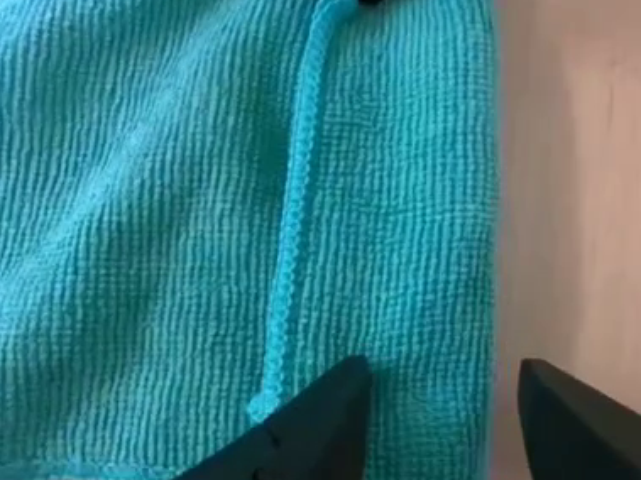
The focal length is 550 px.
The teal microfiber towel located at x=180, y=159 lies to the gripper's left.
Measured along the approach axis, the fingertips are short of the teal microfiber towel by 0.024m.
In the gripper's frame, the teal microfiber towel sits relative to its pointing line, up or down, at 0.042m up.
